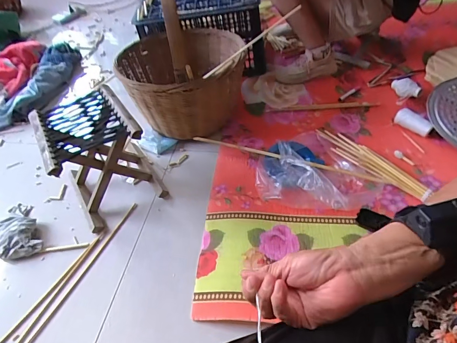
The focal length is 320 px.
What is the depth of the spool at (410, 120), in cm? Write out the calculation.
Opposite edges: (396, 113), (432, 130)
Actual size: about 12.2 cm
Size in pixels = sqrt((432 - 396)^2 + (130 - 113)^2) = 40 px
Distance = focal length * actual size / size in pixels = 320 * 12.2 / 40 = 97.6 cm
